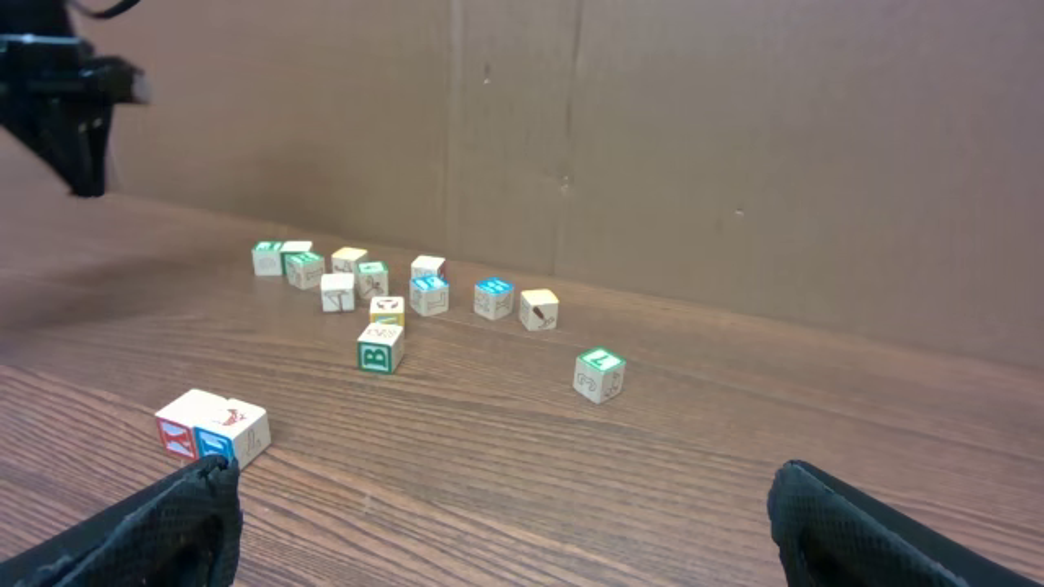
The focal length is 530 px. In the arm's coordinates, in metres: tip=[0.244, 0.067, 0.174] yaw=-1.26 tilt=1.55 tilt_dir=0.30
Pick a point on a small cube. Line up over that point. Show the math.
Small cube: pixel (599, 366)
Going straight down, the gripper lands: below the image
Gap right in the image: about 0.076 m
Gap up in the image: about 0.281 m
Image right, in the arm's axes = (cos(yaw), sin(yaw)) = (cos(-1.26), sin(-1.26)) = (0.306, -0.952)
Image up, in the arm's axes = (-sin(yaw), cos(yaw)) = (0.952, 0.306)
Move = gap right * image right + gap up * image up = 0.076 * (0.306, -0.952) + 0.281 * (0.952, 0.306) = (0.291, 0.014) m
New position = tip + move = (0.244, 0.067) + (0.291, 0.014) = (0.535, 0.081) m
Distance to move = sqrt(0.291^2 + 0.014^2) = 0.291 m
Lined up to begin with (within 0.02 m)? 0.291 >= 0.02, so no
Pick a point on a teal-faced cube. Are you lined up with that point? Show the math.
Teal-faced cube: pixel (495, 291)
Going straight down, the gripper lands: below the image
Gap right in the image: about -0.012 m
Gap up in the image: about 0.410 m
Image right, in the arm's axes = (cos(yaw), sin(yaw)) = (cos(-1.26), sin(-1.26)) = (0.306, -0.952)
Image up, in the arm's axes = (-sin(yaw), cos(yaw)) = (0.952, 0.306)
Move = gap right * image right + gap up * image up = -0.012 * (0.306, -0.952) + 0.410 * (0.952, 0.306) = (0.387, 0.137) m
New position = tip + move = (0.244, 0.067) + (0.387, 0.137) = (0.631, 0.204) m
Distance to move = sqrt(0.387^2 + 0.137^2) = 0.411 m
Lined up (within 0.02 m)? 0.411 >= 0.02, so no
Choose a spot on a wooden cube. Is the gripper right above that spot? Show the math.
Wooden cube: pixel (539, 300)
Going straight down, the gripper lands: below the image
Gap right in the image: about 0.031 m
Gap up in the image: about 0.394 m
Image right, in the arm's axes = (cos(yaw), sin(yaw)) = (cos(-1.26), sin(-1.26)) = (0.306, -0.952)
Image up, in the arm's axes = (-sin(yaw), cos(yaw)) = (0.952, 0.306)
Move = gap right * image right + gap up * image up = 0.031 * (0.306, -0.952) + 0.394 * (0.952, 0.306) = (0.385, 0.091) m
New position = tip + move = (0.244, 0.067) + (0.385, 0.091) = (0.629, 0.158) m
Distance to move = sqrt(0.385^2 + 0.091^2) = 0.396 m
Lined up (within 0.02 m)? 0.396 >= 0.02, so no
